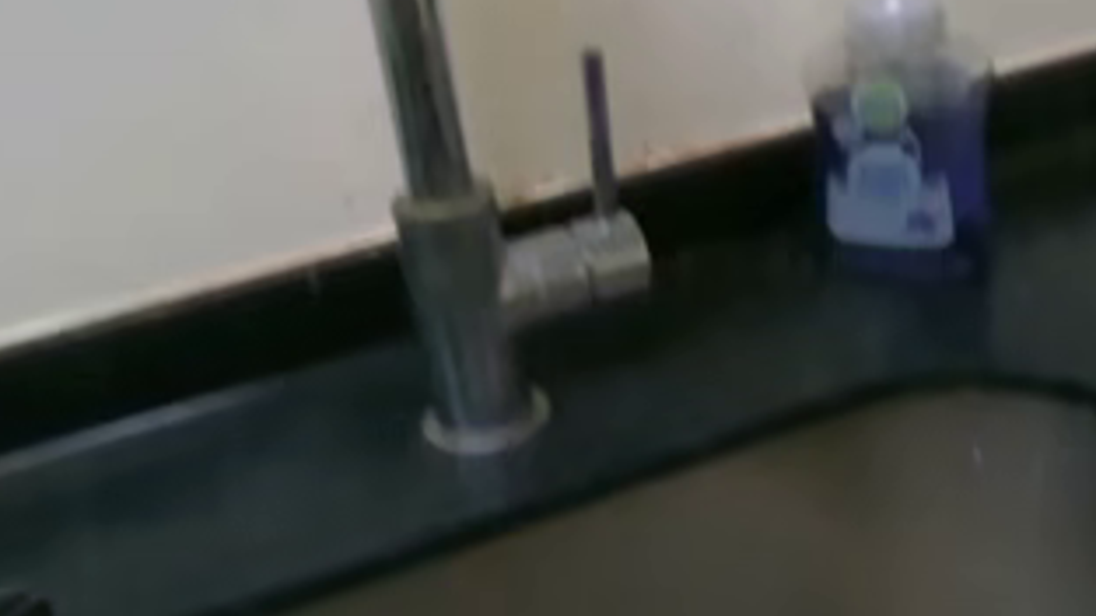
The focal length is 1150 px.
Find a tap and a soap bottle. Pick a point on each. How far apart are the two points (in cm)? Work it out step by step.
Tap: at (491, 285), depth ≈ 42.4 cm
Soap bottle: at (905, 176), depth ≈ 53.8 cm
Offset across the image ≈ 18.8 cm
Depth offset = 53.8 − 42.4 = 11.4 cm
Distance = √(offset across the image² + depth offset²) = √(18.8² + 11.4²) = 22.0 cm
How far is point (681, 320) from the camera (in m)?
0.52
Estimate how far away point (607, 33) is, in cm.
53.7
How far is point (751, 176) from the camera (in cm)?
57.8
